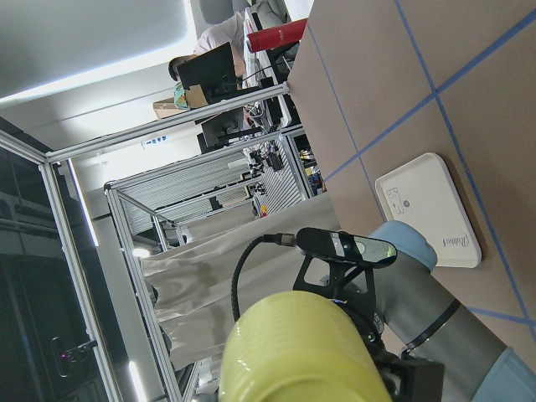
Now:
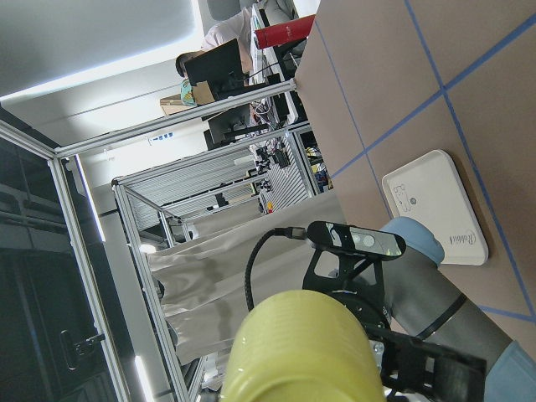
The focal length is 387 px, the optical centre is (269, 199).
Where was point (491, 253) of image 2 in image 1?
[484, 255]
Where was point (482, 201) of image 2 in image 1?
[475, 203]
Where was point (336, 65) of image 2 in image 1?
[328, 69]
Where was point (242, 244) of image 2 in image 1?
[236, 248]
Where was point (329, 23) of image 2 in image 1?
[321, 26]
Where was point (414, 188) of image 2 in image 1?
[407, 191]
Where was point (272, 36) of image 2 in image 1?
[265, 40]
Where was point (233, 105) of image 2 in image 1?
[226, 108]
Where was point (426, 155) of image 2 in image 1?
[419, 158]
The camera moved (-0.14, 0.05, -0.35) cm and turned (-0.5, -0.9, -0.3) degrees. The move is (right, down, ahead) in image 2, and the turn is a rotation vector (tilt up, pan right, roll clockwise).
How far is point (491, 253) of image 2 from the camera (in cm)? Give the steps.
Same point in image 1: (484, 255)
Lens distortion: small
Corrected for the turn = (484, 255) rotated by (0.5, 0.9, 0.3) degrees = (491, 253)
Parallax in x = 491 - 491 = 0 px, too small to triangulate
Estimated depth ~ 65.8 cm
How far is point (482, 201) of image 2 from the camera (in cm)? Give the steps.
Same point in image 1: (475, 203)
Lens distortion: small
Corrected for the turn = (475, 203) rotated by (0.5, 0.9, 0.3) degrees = (483, 201)
Parallax in x = 483 - 482 = 1 px, too small to triangulate
Estimated depth ~ 63.7 cm
